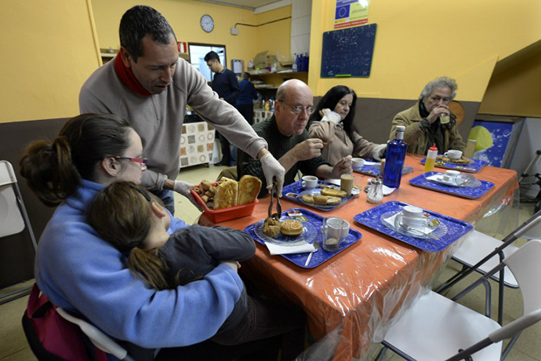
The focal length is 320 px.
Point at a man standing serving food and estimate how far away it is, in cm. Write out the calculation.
Location: (164, 101)
Endpoints: (120, 23), (280, 187)
Size in the image = sqrt((280 - 120)^2 + (187 - 23)^2) = 229 px
Actual size ≈ 86.7 cm
Distance from the camera = focal length * actual size / size in the image = 320 * 86.7 / 229 = 121.2 cm
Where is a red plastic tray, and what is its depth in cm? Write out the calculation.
Location: (225, 211)
Endpoints: (194, 198), (252, 213)
Size in the image = sqrt((252 - 194)^2 + (213 - 198)^2) = 60 px
Actual size ≈ 20.9 cm
Distance from the camera = focal length * actual size / size in the image = 320 * 20.9 / 60 = 111.5 cm
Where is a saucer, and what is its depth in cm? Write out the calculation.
Location: (413, 227)
Endpoints: (380, 220), (445, 234)
Size in the image = sqrt((445 - 380)^2 + (234 - 220)^2) = 66 px
Actual size ≈ 21.8 cm
Distance from the camera = focal length * actual size / size in the image = 320 * 21.8 / 66 = 105.7 cm
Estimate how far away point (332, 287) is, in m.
0.805
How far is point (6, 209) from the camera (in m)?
1.549
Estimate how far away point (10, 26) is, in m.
1.491
